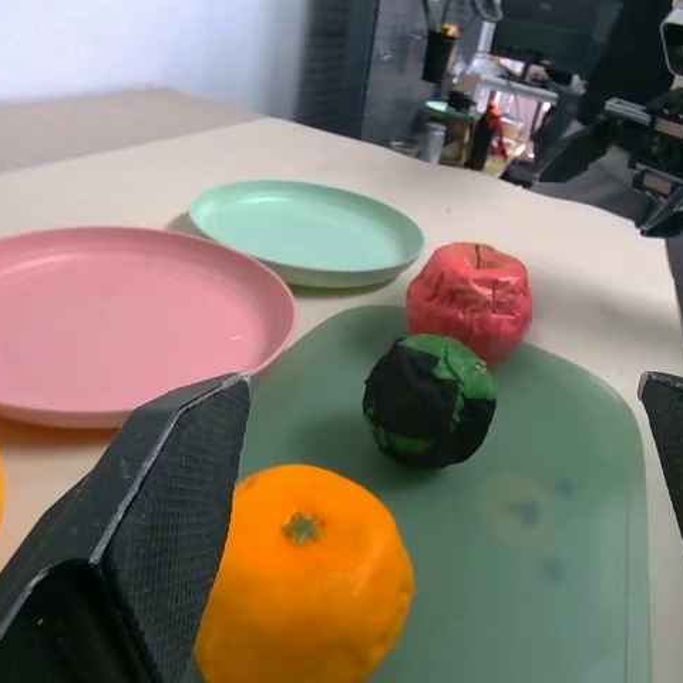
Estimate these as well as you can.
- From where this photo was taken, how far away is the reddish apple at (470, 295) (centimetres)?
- Around 30.9 cm.
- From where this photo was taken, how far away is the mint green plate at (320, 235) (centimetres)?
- Around 48.4 cm.
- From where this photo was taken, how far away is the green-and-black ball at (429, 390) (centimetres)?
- Around 23.4 cm.
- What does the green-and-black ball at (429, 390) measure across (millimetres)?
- Around 57 mm.
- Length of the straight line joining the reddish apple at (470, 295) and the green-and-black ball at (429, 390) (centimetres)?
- Around 9.2 cm.
